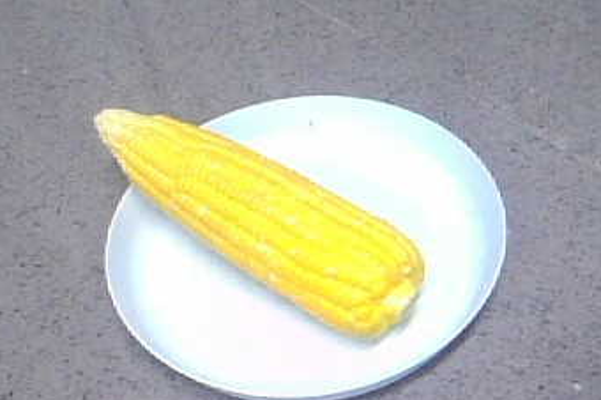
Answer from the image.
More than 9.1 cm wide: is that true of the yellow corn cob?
no
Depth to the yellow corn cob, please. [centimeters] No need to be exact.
35
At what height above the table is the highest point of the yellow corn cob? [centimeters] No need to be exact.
5
